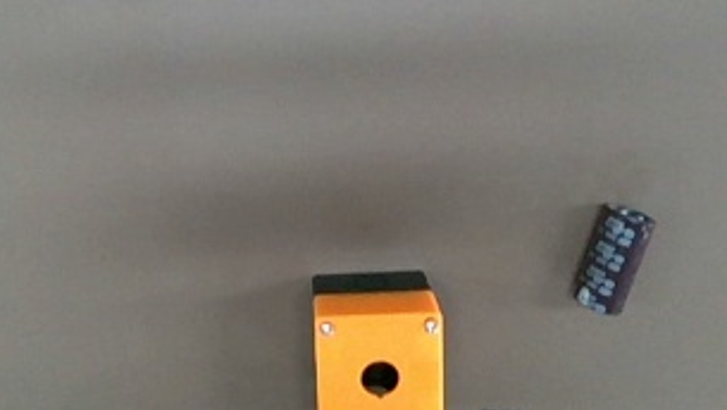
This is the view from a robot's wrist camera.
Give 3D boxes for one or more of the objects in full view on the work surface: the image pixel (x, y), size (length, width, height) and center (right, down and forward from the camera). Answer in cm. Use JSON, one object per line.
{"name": "black cylindrical capacitor", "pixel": [620, 234], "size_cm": [6.3, 2.7, 2.8], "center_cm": [14.8, 2.9, 58.2]}

